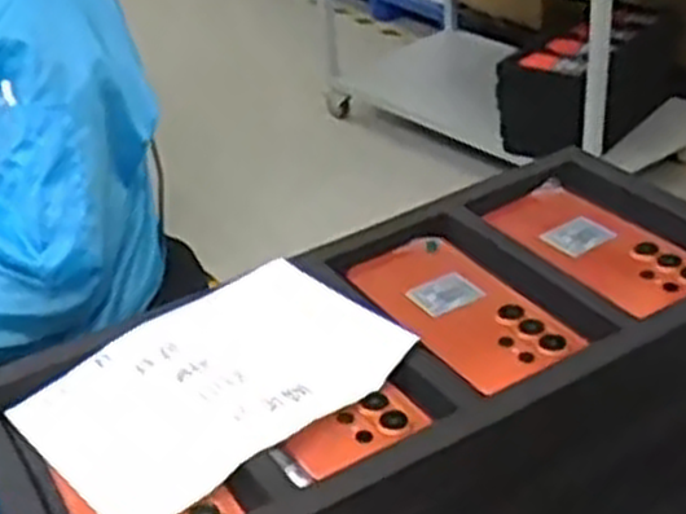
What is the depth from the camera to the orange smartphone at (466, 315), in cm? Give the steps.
Edges: (346, 271), (586, 345)
Actual size parallel to the image plane ≈ 16.0 cm
Apparent size = √((586 - 346)² + (345 - 271)²) = 251 px
Focal length ≈ 990 px
Distance from the camera = focal length × actual size / apparent size = 990 × 16.0 / 251 = 63.1 cm
